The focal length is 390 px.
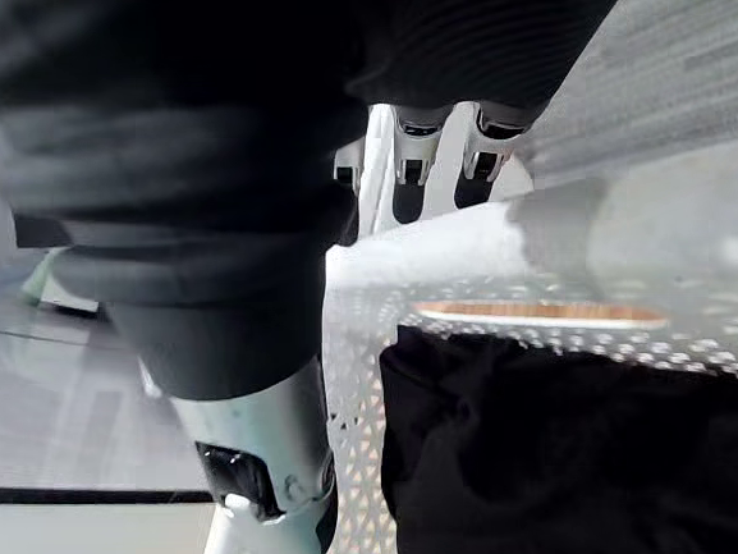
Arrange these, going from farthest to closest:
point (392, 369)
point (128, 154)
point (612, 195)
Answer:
point (392, 369), point (612, 195), point (128, 154)

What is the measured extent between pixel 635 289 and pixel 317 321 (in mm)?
100

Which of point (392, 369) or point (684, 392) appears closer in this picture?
point (684, 392)

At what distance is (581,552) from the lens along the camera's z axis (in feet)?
0.482

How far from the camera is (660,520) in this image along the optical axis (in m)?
0.127

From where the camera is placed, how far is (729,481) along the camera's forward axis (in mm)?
119

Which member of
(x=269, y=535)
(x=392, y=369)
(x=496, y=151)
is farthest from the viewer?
(x=392, y=369)

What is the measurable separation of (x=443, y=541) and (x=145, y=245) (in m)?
0.204

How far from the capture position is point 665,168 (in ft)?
0.318

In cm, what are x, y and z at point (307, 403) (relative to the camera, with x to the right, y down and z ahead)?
(-1.1, 2.3, 6.8)

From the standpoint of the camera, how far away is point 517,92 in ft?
0.271

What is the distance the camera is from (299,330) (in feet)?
0.207

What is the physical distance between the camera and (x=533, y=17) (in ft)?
0.195

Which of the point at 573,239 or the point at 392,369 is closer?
the point at 573,239

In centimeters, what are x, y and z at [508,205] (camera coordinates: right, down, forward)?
(4.2, -2.2, 11.8)

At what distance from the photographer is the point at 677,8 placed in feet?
2.011

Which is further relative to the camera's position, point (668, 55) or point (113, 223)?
point (668, 55)

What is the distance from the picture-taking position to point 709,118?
54.1cm

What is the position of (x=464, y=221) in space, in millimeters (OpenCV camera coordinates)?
(34, -19, 138)

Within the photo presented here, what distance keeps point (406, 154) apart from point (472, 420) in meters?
0.143

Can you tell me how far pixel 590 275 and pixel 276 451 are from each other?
0.094 m

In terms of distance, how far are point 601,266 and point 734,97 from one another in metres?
0.646

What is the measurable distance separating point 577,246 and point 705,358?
0.104 meters
